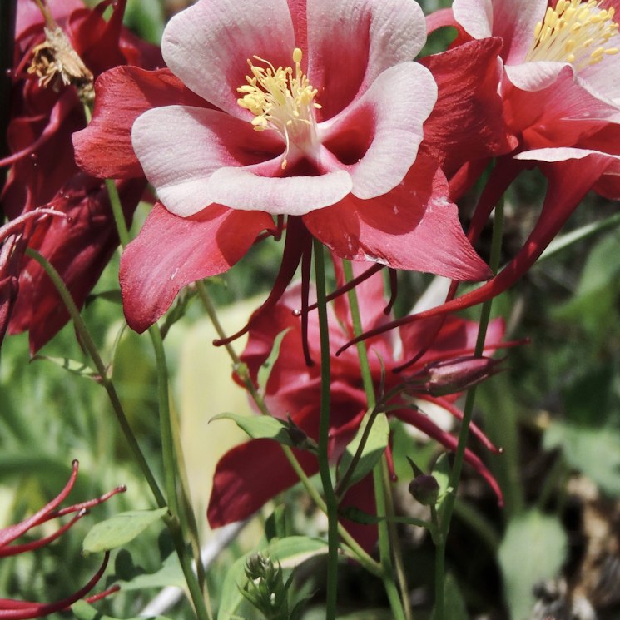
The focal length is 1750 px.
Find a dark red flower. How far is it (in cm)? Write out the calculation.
Position in the image: (292, 131)
Endpoints: (86, 168), (495, 91)
Size in pixels = sqrt((495 - 86)^2 + (168 - 91)^2) = 416 px
Actual size: about 6.8 cm
Depth = focal length * actual size / size in pixels = 1750 * 6.8 / 416 = 28.6 cm
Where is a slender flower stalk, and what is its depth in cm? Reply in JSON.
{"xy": [328, 498], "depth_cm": 28.5}
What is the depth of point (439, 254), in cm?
27.5
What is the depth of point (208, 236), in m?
0.281
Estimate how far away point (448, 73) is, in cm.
28.4
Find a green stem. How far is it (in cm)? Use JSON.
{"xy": [453, 500], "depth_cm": 29.9}
